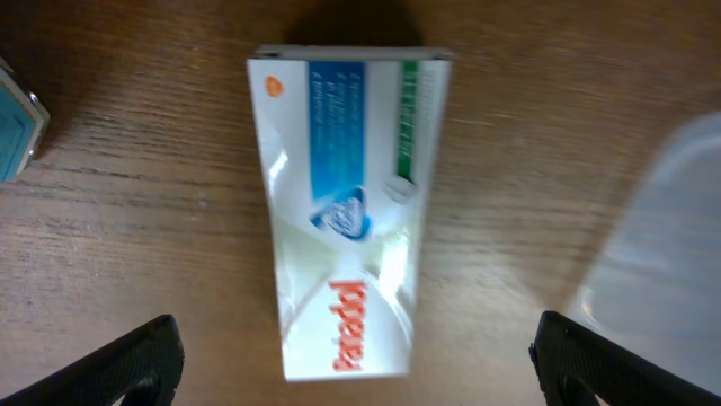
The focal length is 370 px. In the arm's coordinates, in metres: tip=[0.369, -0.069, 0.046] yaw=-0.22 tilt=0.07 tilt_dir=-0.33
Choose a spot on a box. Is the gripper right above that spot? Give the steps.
Box: at (349, 102)
Spot straight below the gripper: (354, 280)
Error right in the image ~ -0.001 m
Error up in the image ~ 0.055 m
Image right, in the arm's axes = (cos(yaw), sin(yaw)) = (cos(-0.22), sin(-0.22)) = (0.976, -0.218)
Image up, in the arm's axes = (-sin(yaw), cos(yaw)) = (0.218, 0.976)
Move = error right * image right + error up * image up = -0.001 * (0.976, -0.218) + 0.055 * (0.218, 0.976) = (0.011, 0.054) m
Target = tip + move = (0.369, -0.069) + (0.011, 0.054) = (0.380, -0.015) m
Distance to move = sqrt(0.011**2 + 0.054**2) = 0.055 m
Lined up (within 0.02 m)? 0.055 >= 0.02, so no
